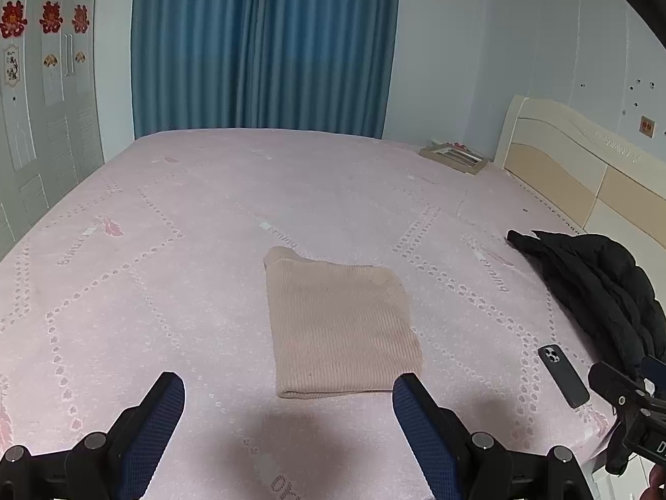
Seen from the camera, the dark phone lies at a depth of forty-four centimetres.
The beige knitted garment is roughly twenty centimetres across.
